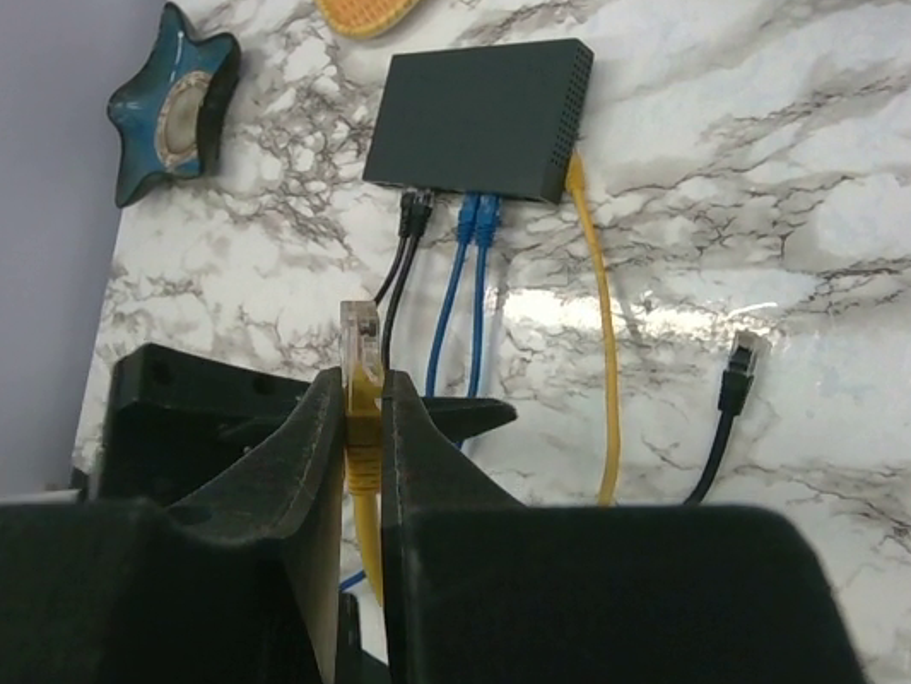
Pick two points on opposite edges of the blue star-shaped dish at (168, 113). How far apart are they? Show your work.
Real size ≈ 17.1 cm
Edge pixels: (147, 190), (189, 26)
Size in the image = √((189 - 147)² + (190 - 26)²) = 169 px
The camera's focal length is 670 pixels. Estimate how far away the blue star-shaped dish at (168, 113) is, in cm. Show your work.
Distance = focal length × real size / size in the image = 670 × 17.1 / 169 = 67.8 cm
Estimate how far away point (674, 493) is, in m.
0.36
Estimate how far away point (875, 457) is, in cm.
31.3
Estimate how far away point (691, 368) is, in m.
0.37
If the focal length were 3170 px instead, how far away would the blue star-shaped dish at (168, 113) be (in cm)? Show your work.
Distance = focal length × real size / size in the image = 3170 × 17.1 / 169 = 320.8 cm
